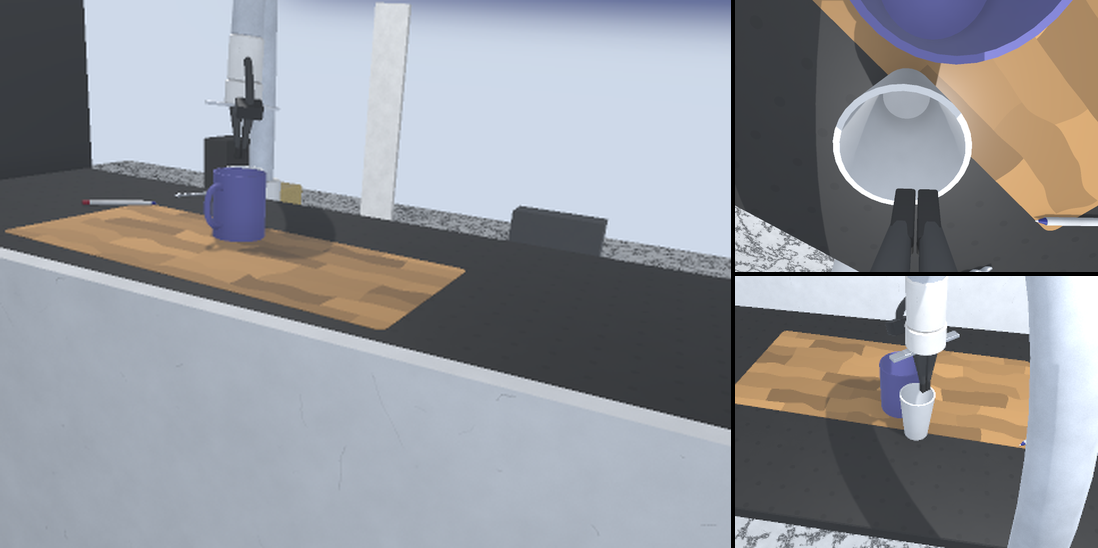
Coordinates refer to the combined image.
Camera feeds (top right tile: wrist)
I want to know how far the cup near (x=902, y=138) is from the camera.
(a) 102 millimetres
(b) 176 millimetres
b
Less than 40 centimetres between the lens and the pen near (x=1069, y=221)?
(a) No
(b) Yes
b
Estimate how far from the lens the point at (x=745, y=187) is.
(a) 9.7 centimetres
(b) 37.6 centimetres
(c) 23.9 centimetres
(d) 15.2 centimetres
c
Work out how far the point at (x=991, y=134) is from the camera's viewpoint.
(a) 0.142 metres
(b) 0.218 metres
b
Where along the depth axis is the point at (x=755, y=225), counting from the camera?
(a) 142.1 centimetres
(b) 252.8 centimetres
a
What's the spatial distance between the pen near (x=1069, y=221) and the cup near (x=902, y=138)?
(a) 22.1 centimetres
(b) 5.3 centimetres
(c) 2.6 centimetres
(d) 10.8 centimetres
a
